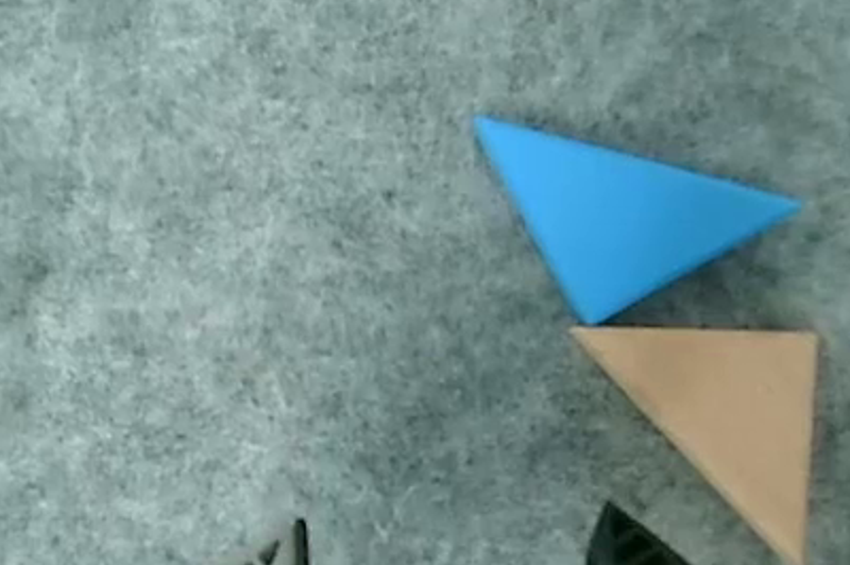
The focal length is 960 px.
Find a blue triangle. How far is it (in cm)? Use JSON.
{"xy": [623, 224], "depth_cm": 13.6}
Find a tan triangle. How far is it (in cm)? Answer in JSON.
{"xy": [727, 394], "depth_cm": 13.6}
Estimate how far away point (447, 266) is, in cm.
14.6
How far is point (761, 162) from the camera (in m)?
0.144
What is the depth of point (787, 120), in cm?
14.4
